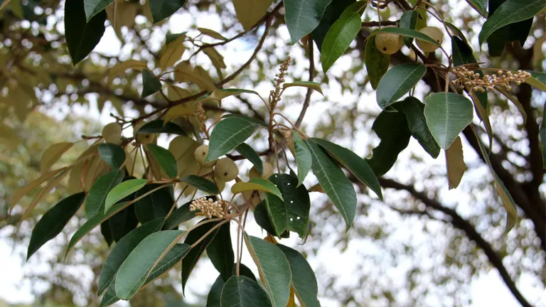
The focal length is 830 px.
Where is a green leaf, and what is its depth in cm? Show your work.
Location: (333, 182)
Opposite edges: (307, 140), (354, 218)
Apparent size = √((354 − 307)² + (218 − 140)²) = 91 px
Actual size ≈ 9.1 cm
Distance from the camera = focal length × actual size ÷ apparent size = 830 × 9.1 ÷ 91 = 83.0 cm
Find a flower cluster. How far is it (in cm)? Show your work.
Location: (487, 79)
Opposite edges: (452, 80), (530, 76)
Apparent size = √((530 − 452)² + (80 − 76)²) = 78 px
Actual size ≈ 7.3 cm
Distance from the camera = focal length × actual size ÷ apparent size = 830 × 7.3 ÷ 78 = 77.7 cm
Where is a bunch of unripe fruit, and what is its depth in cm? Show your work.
Location: (398, 41)
Opposite edges: (375, 44), (443, 37)
Apparent size = √((443 − 375)² + (44 − 37)²) = 68 px
Actual size ≈ 6.8 cm
Distance from the camera = focal length × actual size ÷ apparent size = 830 × 6.8 ÷ 68 = 83.0 cm
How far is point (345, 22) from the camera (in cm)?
81.7
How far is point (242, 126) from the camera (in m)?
0.824
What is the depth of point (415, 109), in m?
0.867
